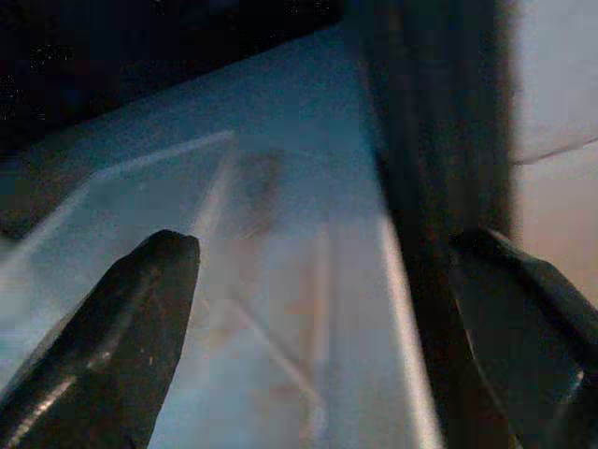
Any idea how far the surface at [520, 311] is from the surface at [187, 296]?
70 mm
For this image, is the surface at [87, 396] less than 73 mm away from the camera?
yes
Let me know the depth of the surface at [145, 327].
65 mm
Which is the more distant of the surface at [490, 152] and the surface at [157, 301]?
the surface at [490, 152]
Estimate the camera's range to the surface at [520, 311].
69 mm
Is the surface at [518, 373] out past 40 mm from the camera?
yes
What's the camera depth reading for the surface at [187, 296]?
89 mm
